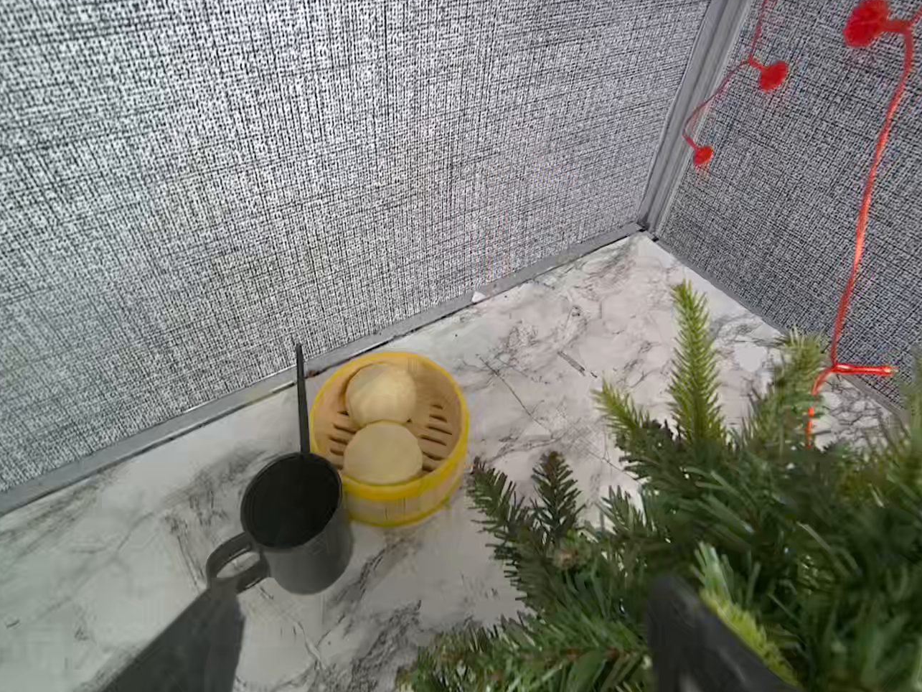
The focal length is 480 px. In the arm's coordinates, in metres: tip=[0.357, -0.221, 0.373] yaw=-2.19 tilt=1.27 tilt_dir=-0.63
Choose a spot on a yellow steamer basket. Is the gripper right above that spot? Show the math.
Yellow steamer basket: at (456, 439)
Where the gripper would land: below the image
Offset right in the image ≈ 0.039 m
Offset up in the image ≈ 0.245 m
Image right, in the arm's axes = (cos(yaw), sin(yaw)) = (cos(-2.19), sin(-2.19)) = (-0.580, -0.814)
Image up, in the arm's axes = (-sin(yaw), cos(yaw)) = (0.814, -0.580)
Move = offset right * image right + offset up * image up = 0.039 * (-0.580, -0.814) + 0.245 * (0.814, -0.580) = (0.177, -0.174) m
Target = tip + move = (0.357, -0.221) + (0.177, -0.174) = (0.534, -0.395) m
Distance to move = sqrt(0.177^2 + (-0.174)^2) = 0.248 m
Lined up (within 0.02 m)? 0.248 >= 0.02, so no
